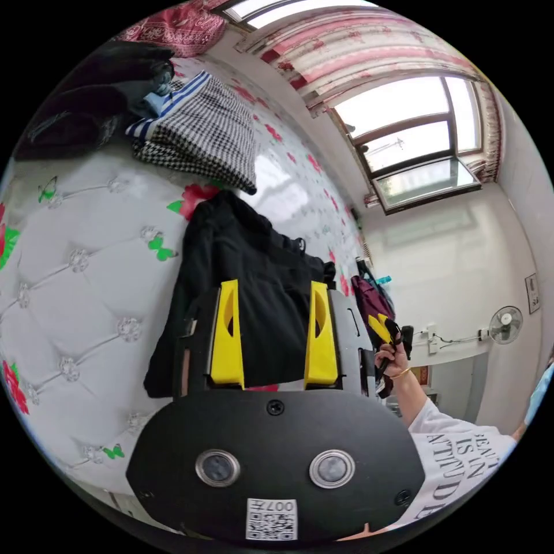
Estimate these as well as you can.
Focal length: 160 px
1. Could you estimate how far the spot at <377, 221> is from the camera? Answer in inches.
75.0
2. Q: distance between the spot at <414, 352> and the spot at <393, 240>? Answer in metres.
1.365
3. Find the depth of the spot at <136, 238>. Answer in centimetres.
17.4
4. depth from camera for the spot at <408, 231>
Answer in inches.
62.6
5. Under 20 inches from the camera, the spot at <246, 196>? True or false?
True.
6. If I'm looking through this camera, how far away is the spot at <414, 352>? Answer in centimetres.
128.6
